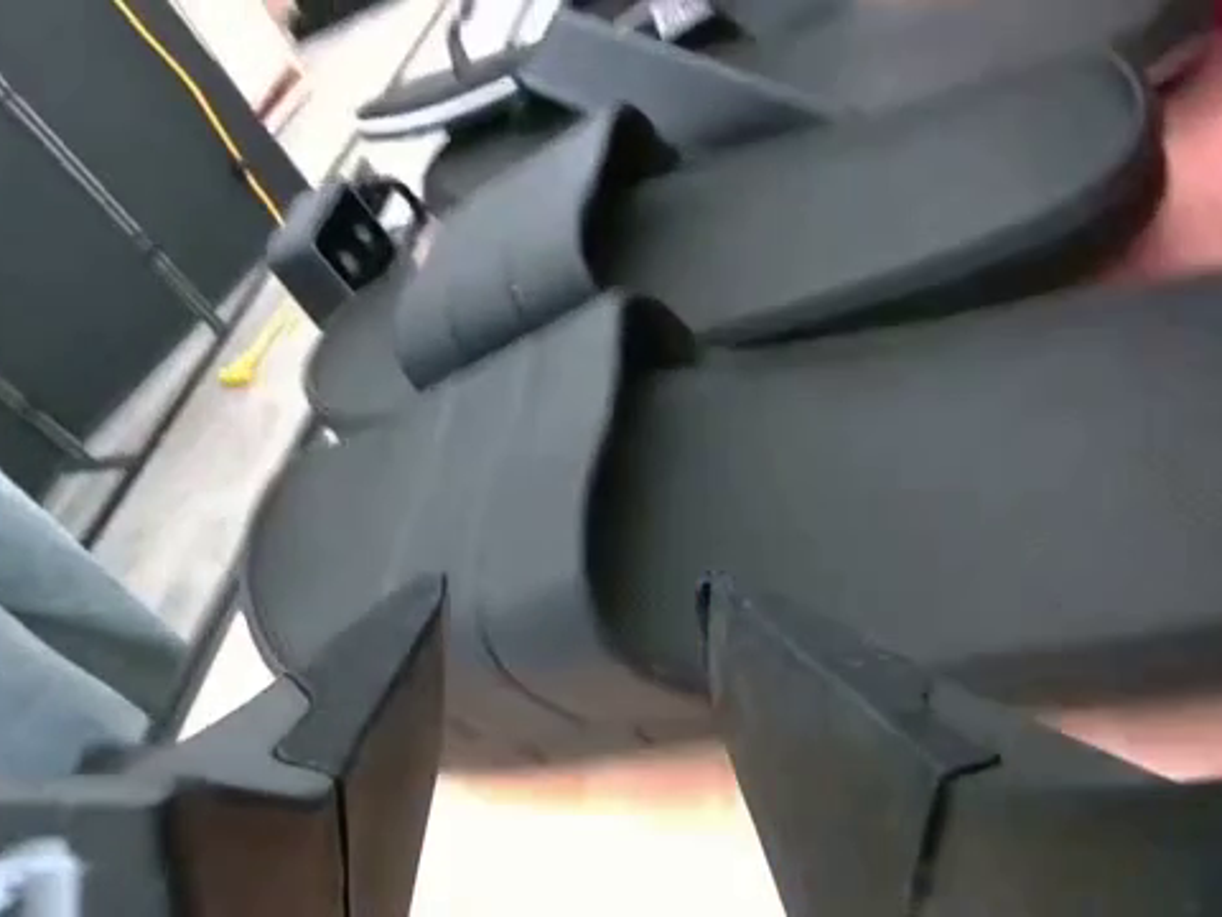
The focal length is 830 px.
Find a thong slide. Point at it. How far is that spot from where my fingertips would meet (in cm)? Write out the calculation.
Where the fingertips would meet: pixel (574, 605), depth ≈ 10.9 cm
Thong slide: pixel (925, 212), depth ≈ 22.3 cm
Forward = object depth − fingertip depth = 22.3 − 10.9 = 11.4 cm
Right of the fingertips ≈ 10.7 cm
Down from the fingertips ≈ -8.7 cm
Total distance = √(forward² + right² + down²) = √(11.4² + 10.7² + (-8.7)²) = 17.9 cm
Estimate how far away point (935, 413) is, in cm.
18.6
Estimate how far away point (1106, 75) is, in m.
0.219
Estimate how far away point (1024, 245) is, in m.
0.201
